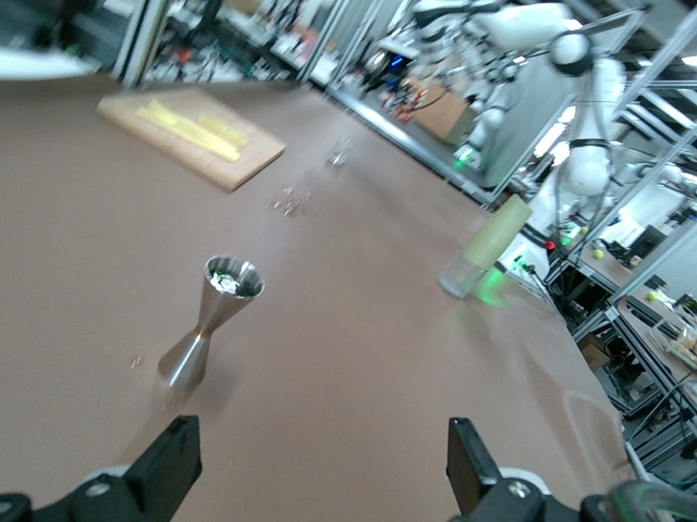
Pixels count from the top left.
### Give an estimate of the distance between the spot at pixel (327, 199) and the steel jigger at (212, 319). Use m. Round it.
0.61

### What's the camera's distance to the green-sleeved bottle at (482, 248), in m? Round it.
0.84

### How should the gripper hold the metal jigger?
Gently around its narrow waist

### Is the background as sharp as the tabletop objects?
No, the background looks somewhat softer and blurrier than the jigger.

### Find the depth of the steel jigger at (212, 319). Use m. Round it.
0.33

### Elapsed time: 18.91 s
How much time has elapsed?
The elapsed time is 18.91 s.

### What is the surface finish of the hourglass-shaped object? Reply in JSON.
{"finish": "shiny, reflective metal"}

